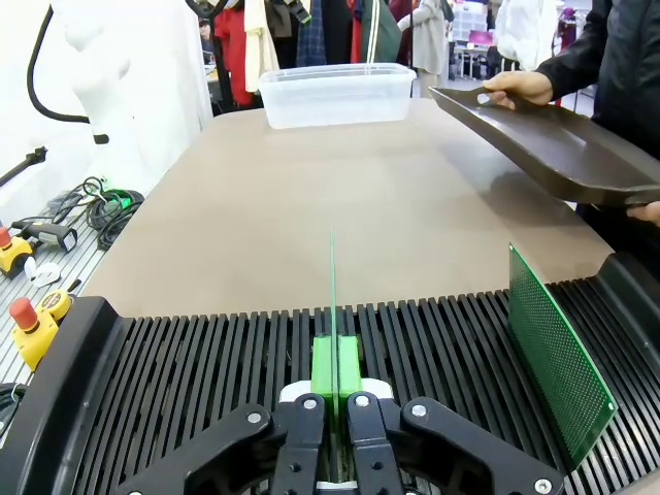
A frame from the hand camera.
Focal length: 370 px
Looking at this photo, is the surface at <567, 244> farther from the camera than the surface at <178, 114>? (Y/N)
N
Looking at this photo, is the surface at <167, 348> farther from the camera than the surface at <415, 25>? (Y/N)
N
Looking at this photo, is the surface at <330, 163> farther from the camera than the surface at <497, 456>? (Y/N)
Y
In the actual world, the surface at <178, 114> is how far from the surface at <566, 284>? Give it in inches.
Around 75.5 in
